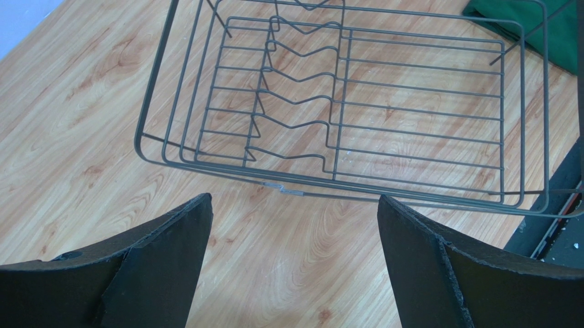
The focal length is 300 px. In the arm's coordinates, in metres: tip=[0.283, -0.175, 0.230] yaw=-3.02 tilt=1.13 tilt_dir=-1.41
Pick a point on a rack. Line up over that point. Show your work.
Rack: pixel (345, 101)
Where the gripper would land: (311, 227)
Gap right in the picture ≈ 0.046 m
Gap up in the picture ≈ 0.163 m
Picture right, in the arm's axes = (cos(yaw), sin(yaw)) = (cos(-3.02), sin(-3.02)) = (-0.993, -0.121)
Picture up, in the arm's axes = (-sin(yaw), cos(yaw)) = (0.121, -0.993)
Move = gap right × picture right + gap up × picture up = 0.046 × (-0.993, -0.121) + 0.163 × (0.121, -0.993) = (-0.026, -0.167) m
New position = tip + move = (0.283, -0.175) + (-0.026, -0.167) = (0.257, -0.342) m
Length of the move = √((-0.026)² + (-0.167)²) = 0.169 m
Lined up before moving (within 0.02 m)? 0.169 ≥ 0.02, so no
